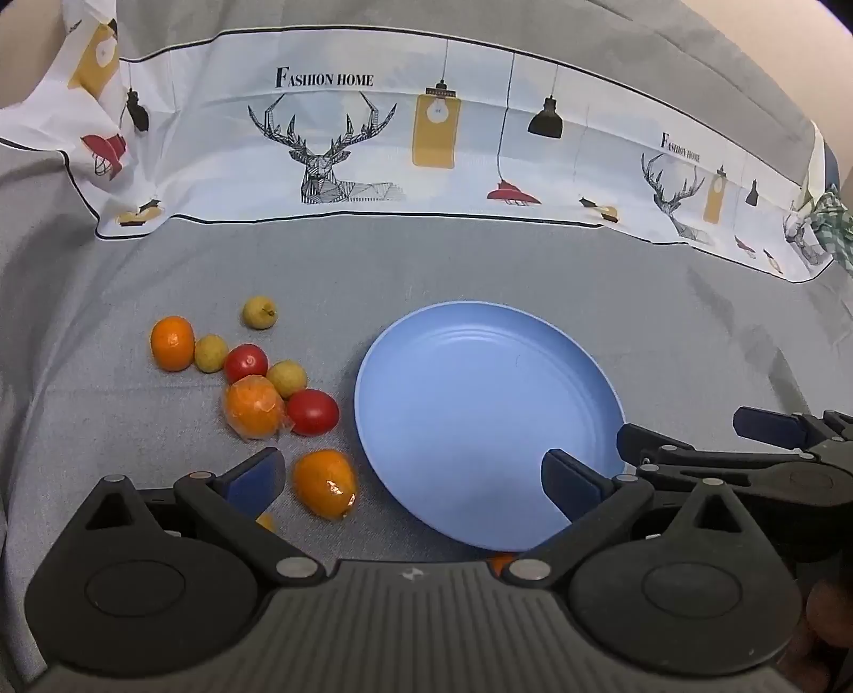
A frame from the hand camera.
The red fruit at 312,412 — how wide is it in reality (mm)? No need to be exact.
31 mm
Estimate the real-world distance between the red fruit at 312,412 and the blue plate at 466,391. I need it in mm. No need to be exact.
114 mm
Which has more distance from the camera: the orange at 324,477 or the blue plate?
The blue plate
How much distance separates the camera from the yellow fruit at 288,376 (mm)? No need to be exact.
256 mm
